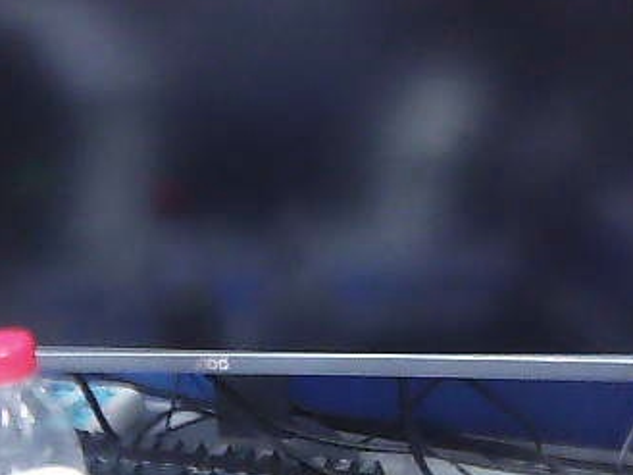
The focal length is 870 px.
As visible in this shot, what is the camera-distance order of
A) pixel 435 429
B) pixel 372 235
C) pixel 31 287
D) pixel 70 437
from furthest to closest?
1. pixel 435 429
2. pixel 31 287
3. pixel 372 235
4. pixel 70 437

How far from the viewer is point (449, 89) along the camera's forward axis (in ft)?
1.73

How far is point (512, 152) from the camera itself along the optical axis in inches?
21.04

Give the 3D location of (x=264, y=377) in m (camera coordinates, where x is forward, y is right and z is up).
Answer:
(0.697, -0.042, -0.113)

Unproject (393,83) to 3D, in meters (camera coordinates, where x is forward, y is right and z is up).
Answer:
(0.532, 0.046, 0.092)

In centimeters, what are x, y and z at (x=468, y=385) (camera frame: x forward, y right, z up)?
(73.6, 12.9, -12.5)

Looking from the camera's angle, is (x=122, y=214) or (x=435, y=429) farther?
(x=435, y=429)

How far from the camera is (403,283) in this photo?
574 millimetres

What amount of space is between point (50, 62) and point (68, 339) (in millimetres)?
198

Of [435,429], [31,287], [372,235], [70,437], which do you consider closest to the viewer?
[70,437]

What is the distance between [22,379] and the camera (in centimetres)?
46.1

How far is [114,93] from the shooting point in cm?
56.3

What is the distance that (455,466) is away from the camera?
710 mm

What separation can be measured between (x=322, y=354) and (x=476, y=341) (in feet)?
0.34

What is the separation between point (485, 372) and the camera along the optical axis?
22.99 inches

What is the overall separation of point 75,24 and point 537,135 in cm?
29.2

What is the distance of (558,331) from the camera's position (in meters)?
0.57

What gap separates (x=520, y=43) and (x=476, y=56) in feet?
0.08

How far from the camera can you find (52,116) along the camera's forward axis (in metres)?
0.57

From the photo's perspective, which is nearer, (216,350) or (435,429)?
(216,350)

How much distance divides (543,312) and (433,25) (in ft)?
0.64

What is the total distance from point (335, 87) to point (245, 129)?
6.4cm
